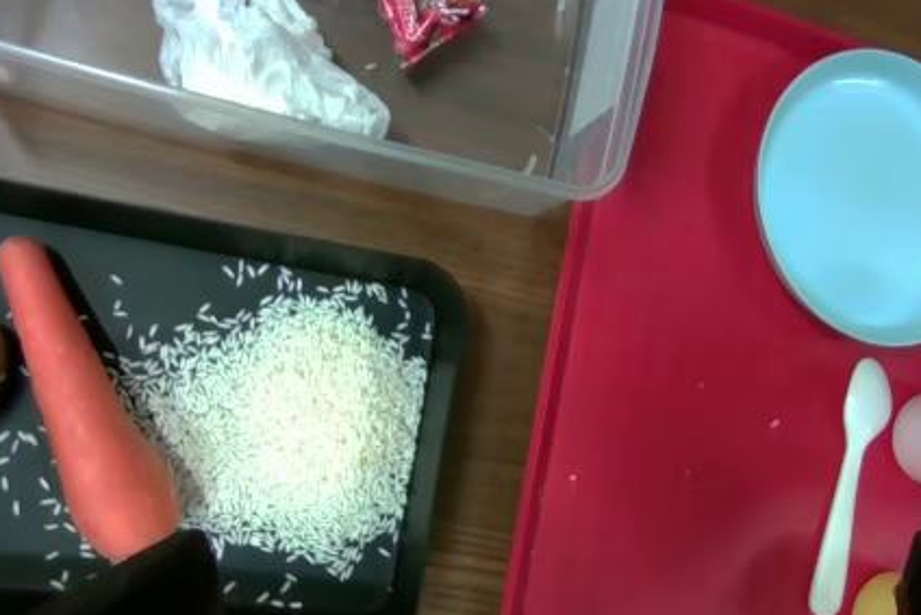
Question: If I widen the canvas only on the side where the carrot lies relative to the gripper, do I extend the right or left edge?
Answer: left

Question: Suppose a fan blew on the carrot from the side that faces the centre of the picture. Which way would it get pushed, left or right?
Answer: left

